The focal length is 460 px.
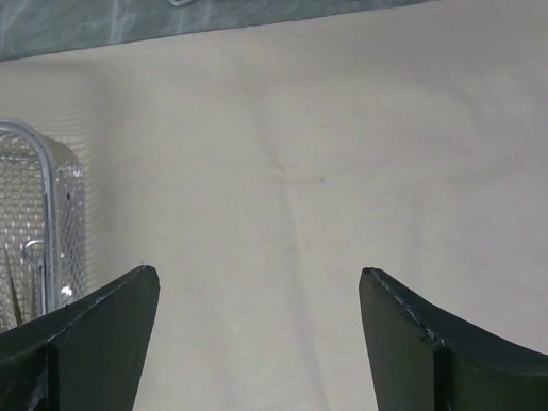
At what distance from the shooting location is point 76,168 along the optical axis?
0.31 m

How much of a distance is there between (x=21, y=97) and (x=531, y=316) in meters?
0.40

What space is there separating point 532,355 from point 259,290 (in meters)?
0.26

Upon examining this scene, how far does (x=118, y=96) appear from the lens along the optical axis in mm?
316

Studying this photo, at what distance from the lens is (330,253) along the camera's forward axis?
0.33 m

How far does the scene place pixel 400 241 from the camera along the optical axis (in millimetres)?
332

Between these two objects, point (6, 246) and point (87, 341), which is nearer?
point (87, 341)

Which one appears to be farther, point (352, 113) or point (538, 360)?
point (352, 113)

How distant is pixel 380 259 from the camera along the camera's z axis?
13.08 inches

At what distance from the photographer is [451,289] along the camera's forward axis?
0.34 m

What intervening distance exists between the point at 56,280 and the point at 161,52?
0.16 meters

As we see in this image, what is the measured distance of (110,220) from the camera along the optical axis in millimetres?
323

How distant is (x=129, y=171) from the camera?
1.052 ft

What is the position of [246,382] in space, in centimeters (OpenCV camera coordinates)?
(-2.0, 13.0, 33.6)

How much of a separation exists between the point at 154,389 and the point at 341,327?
0.14 m

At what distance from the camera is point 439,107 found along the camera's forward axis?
326 mm

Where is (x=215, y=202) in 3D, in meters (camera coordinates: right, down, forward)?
(-0.041, -0.002, 0.324)

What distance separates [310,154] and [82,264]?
0.579 ft

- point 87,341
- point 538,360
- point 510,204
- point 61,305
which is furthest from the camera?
point 510,204

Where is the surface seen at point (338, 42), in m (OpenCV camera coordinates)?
(0.045, -0.112, 0.320)

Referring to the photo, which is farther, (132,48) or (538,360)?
(132,48)

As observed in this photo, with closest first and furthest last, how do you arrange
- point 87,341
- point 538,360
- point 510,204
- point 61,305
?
1. point 538,360
2. point 87,341
3. point 61,305
4. point 510,204

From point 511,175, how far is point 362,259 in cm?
12.4
